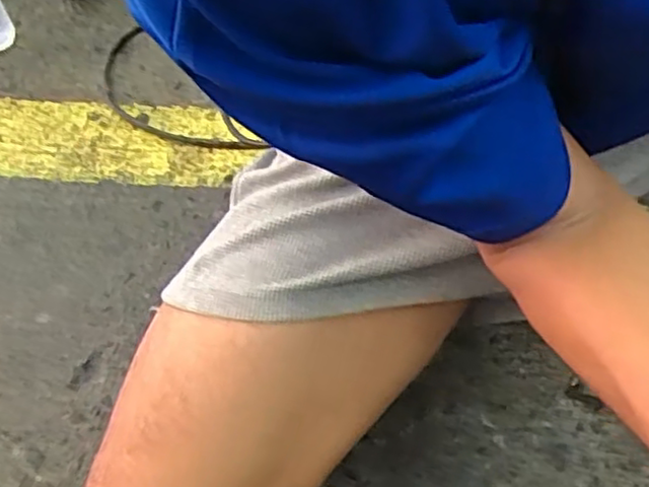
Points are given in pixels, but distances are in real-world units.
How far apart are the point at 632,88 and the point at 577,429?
15.31 inches

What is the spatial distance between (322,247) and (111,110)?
0.450 metres

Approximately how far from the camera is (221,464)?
0.434 metres

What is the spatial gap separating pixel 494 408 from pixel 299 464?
24.3 cm

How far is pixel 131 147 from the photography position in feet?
2.498

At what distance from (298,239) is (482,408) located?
0.966 feet

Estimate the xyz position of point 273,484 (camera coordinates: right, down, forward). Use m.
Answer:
(-0.032, 0.153, 0.453)

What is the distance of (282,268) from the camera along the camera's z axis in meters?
0.433

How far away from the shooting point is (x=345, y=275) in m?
0.429

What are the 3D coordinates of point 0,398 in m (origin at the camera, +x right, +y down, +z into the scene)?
(-0.285, 0.136, 0.630)

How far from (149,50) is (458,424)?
538mm

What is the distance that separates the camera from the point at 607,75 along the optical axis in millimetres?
304

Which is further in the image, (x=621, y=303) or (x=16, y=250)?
(x=16, y=250)

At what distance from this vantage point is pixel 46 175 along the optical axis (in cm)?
74.4

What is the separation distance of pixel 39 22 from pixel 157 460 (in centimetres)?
60.4

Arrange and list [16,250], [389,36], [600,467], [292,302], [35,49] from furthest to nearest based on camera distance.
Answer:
[35,49] → [16,250] → [600,467] → [292,302] → [389,36]

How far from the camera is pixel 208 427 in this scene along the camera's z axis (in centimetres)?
43.0

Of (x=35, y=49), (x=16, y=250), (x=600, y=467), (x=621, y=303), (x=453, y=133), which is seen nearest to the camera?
(x=453, y=133)

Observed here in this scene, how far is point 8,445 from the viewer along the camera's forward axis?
61.6 centimetres

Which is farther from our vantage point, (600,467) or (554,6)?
(600,467)

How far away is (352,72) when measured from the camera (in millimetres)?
236

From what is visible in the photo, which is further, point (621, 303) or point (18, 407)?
point (18, 407)

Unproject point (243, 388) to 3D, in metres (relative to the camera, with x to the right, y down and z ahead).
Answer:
(-0.049, 0.088, 0.433)
